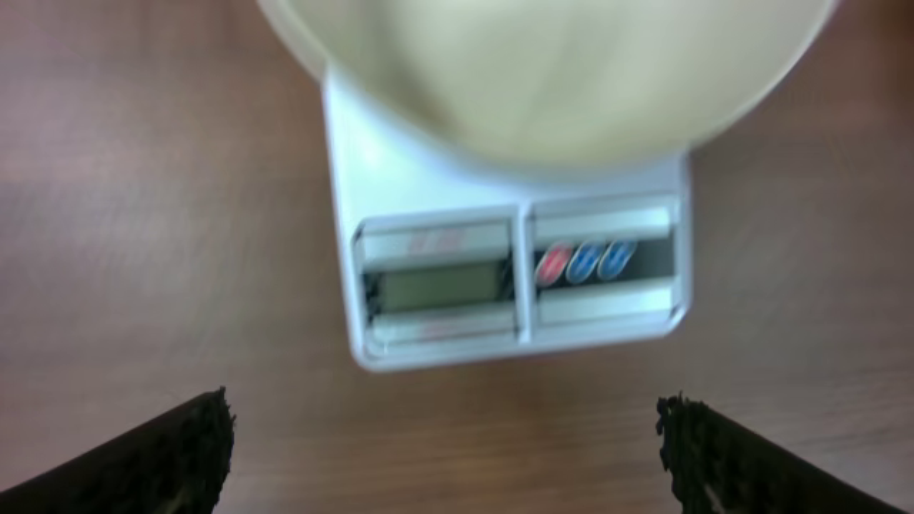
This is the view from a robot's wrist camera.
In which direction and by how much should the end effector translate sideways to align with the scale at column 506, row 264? 2.1 centimetres to the right.
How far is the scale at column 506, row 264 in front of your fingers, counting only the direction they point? About 10.8 centimetres.
